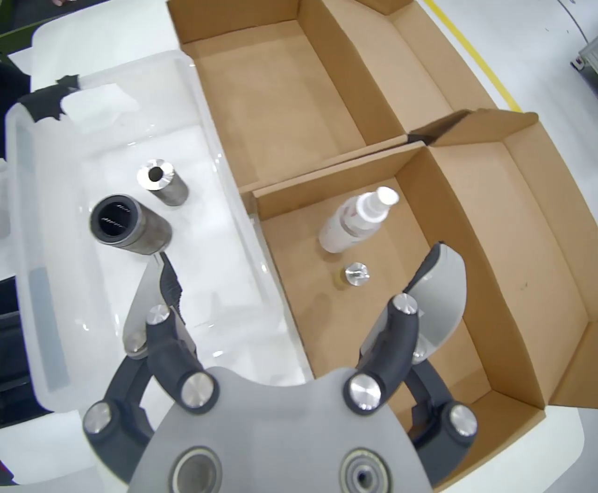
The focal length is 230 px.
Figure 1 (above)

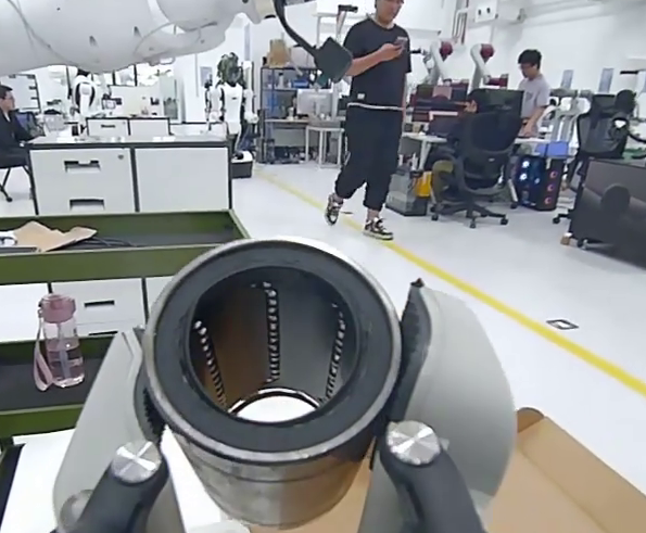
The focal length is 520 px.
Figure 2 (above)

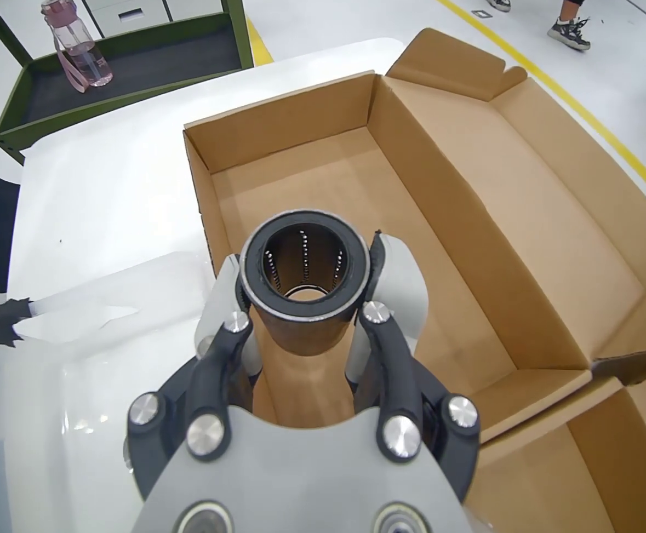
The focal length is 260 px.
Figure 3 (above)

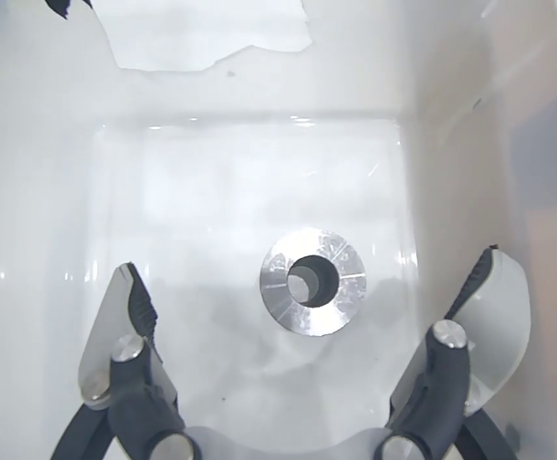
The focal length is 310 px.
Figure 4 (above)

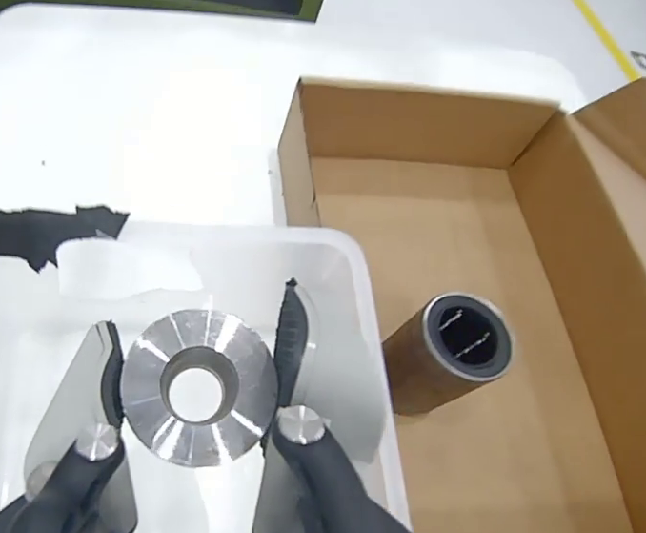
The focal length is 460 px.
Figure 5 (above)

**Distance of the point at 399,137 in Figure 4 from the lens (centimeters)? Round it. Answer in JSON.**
{"result_cm": 17}

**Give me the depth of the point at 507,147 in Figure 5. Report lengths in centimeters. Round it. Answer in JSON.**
{"result_cm": 42}

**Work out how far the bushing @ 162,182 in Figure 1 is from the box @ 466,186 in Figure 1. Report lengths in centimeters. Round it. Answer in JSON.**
{"result_cm": 35}

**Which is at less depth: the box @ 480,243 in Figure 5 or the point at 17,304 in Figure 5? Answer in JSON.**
{"result": "point at 17,304 in Figure 5"}

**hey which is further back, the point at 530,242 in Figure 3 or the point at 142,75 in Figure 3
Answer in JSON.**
{"result": "point at 142,75 in Figure 3"}

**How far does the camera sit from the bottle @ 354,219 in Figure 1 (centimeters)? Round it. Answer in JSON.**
{"result_cm": 18}

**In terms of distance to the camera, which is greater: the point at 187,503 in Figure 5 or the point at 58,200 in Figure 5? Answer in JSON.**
{"result": "point at 58,200 in Figure 5"}

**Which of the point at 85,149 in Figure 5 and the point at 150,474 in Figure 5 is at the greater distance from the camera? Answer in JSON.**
{"result": "point at 85,149 in Figure 5"}

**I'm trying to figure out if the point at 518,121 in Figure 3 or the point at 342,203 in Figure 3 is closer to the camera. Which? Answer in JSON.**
{"result": "point at 342,203 in Figure 3"}

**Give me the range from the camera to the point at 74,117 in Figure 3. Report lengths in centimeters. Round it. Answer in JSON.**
{"result_cm": 54}

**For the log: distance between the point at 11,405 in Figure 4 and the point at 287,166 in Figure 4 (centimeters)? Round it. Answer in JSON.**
{"result_cm": 17}

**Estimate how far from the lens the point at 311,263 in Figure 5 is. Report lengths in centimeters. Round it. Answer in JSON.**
{"result_cm": 24}

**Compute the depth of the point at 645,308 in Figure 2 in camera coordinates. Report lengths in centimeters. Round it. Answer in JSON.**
{"result_cm": 272}

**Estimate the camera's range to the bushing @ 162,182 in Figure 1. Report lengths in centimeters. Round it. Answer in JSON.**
{"result_cm": 24}

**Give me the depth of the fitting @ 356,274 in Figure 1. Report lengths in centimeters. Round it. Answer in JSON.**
{"result_cm": 26}

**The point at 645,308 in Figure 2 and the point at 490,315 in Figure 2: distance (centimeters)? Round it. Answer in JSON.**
{"result_cm": 87}

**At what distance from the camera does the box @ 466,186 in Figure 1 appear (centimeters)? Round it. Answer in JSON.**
{"result_cm": 25}

